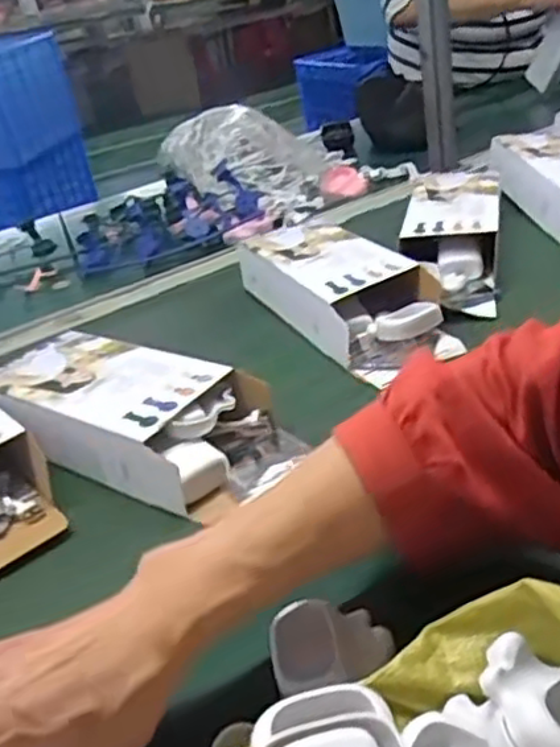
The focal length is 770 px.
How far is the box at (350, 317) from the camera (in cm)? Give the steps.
Endpoints: (276, 229), (442, 359)
Real size ≈ 20.0 cm
Size in pixels = sqrt((442 - 276)^2 + (359 - 229)^2) = 211 px
Depth = focal length * real size / size in pixels = 770 * 20.0 / 211 = 73.0 cm
